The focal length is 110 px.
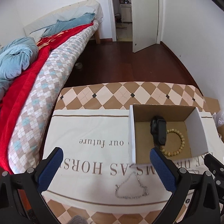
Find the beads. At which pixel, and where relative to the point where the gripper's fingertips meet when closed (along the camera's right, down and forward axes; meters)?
(176, 146), offset (0.178, 0.047, 0.099)

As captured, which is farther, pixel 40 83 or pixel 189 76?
pixel 189 76

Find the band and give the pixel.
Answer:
(158, 131)

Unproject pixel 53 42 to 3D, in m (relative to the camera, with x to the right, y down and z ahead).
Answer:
(-0.517, -0.646, 0.711)

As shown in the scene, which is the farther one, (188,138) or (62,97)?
(62,97)

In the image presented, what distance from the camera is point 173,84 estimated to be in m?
0.350

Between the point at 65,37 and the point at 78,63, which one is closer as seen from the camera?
the point at 65,37

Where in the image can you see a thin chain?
(132,188)

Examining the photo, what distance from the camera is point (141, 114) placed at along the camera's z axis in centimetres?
24.9

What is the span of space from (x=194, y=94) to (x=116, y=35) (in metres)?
1.915

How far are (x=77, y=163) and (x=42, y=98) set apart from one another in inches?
11.62

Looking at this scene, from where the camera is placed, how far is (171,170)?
0.214ft

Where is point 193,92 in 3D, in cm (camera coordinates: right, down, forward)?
(32.8, -8.3, 32.9)

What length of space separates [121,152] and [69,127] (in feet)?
0.522

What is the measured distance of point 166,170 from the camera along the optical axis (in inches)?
2.73

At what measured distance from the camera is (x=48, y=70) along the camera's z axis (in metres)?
0.435

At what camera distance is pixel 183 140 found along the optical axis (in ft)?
0.748

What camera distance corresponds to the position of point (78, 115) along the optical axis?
299 millimetres

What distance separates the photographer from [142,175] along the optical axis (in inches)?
7.85

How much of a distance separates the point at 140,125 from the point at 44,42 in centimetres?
140.8
